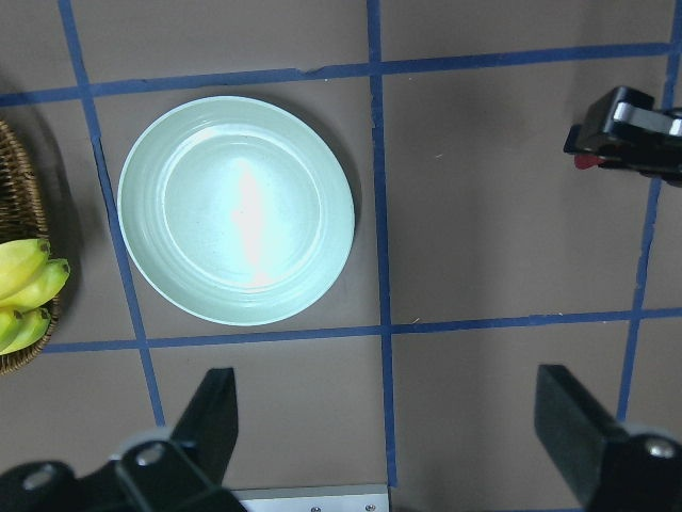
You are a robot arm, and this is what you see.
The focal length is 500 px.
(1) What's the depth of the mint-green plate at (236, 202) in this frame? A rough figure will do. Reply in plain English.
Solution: I'd say 431 millimetres.
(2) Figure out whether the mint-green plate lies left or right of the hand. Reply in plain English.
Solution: I'm going with left.
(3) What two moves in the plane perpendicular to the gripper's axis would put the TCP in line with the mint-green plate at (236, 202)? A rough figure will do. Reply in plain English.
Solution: Shift 116 millimetres to the left and 26 millimetres up.
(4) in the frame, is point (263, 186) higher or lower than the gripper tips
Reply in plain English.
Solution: In the frame, point (263, 186) appears higher than the gripper tips.
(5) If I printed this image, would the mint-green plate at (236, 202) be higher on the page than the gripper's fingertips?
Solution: Yes.
